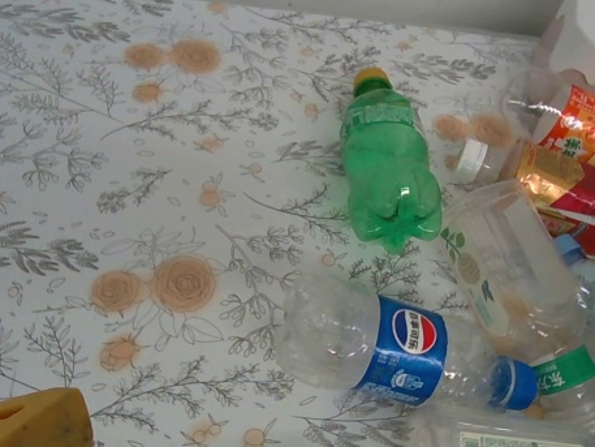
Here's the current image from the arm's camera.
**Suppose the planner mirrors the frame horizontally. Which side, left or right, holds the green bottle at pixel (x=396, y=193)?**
left

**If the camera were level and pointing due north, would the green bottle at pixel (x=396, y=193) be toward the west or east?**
east

